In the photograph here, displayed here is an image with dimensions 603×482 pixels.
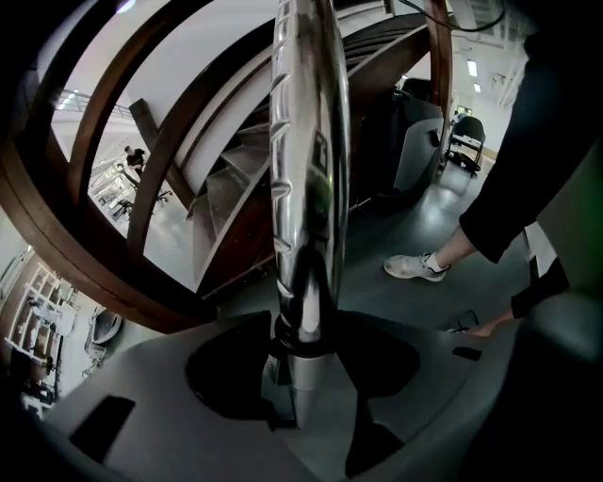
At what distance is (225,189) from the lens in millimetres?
868

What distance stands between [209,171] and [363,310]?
1.70 m

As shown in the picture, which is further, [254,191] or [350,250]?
[350,250]

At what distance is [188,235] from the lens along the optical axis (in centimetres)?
115.8

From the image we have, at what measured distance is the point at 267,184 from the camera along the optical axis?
465 millimetres

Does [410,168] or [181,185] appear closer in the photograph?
[410,168]

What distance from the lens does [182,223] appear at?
1334 millimetres

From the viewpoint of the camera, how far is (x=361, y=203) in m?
0.81

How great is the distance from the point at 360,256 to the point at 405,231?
0.35m

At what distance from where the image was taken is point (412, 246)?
663 millimetres

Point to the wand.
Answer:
[303,170]

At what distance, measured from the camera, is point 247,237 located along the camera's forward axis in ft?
1.77

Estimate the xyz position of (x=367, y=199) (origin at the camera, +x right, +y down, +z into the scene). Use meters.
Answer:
(0.423, -0.276, 0.823)

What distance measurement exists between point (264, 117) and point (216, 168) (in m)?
0.69

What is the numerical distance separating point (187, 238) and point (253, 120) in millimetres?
1309

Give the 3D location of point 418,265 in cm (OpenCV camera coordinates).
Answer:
(50.9, 9.9, 50.6)

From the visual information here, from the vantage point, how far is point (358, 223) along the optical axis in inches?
32.40

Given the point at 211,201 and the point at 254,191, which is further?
the point at 211,201
